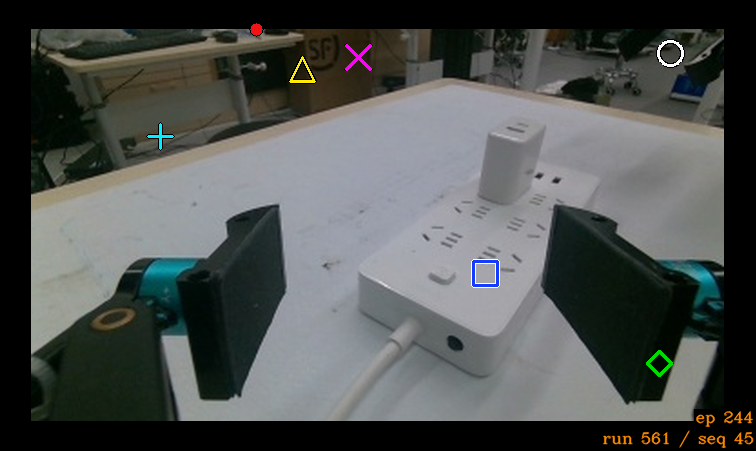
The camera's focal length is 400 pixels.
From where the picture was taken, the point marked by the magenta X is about 2.7 metres away.
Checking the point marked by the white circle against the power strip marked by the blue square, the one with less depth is the power strip marked by the blue square.
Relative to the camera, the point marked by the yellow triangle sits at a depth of 2.6 metres.
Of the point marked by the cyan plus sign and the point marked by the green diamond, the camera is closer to the point marked by the green diamond.
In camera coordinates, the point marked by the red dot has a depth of 1.6 metres.
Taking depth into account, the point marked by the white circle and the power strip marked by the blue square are 5.3 metres apart.
